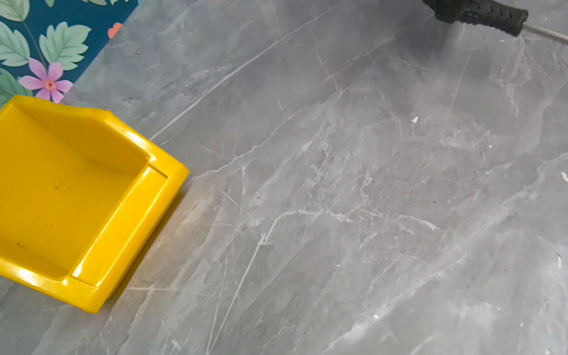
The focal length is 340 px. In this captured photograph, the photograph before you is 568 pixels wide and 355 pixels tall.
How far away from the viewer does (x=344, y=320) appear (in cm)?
20.5

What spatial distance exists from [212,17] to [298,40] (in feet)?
0.558

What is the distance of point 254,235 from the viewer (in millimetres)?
274

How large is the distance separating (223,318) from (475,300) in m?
0.168

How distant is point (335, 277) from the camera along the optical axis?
22.5 centimetres

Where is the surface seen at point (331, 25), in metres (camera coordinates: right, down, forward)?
(0.055, -0.152, 0.392)

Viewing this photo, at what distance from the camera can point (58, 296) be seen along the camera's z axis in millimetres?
256

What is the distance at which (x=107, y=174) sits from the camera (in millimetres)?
390

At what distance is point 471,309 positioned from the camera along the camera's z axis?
0.176 metres

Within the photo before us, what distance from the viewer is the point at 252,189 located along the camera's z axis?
303 mm

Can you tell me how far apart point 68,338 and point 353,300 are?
233mm

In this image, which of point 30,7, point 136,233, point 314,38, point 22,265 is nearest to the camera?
point 22,265

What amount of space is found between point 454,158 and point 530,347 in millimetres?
128

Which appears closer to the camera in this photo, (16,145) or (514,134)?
(514,134)

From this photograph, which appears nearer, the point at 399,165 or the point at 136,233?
the point at 399,165

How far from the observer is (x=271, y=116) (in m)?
0.346

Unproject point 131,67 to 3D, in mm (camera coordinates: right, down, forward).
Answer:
(-192, -130, 518)

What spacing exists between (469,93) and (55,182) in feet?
1.339

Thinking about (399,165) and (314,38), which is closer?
(399,165)

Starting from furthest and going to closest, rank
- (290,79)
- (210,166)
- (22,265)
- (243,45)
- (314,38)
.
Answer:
(243,45), (314,38), (290,79), (210,166), (22,265)

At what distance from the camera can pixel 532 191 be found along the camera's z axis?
0.198 meters

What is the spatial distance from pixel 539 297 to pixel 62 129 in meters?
0.396

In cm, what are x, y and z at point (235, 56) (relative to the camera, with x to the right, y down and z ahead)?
(-5.0, -12.7, 43.3)
